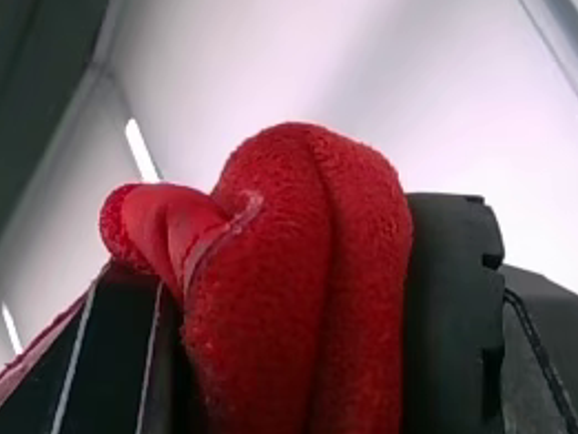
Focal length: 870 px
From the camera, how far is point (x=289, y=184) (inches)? 3.1
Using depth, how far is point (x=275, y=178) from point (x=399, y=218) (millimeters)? 13
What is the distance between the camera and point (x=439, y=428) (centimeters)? 7.9
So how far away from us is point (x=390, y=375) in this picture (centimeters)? 7.8
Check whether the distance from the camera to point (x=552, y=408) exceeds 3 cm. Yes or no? yes
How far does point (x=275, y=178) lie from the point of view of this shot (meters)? 0.080
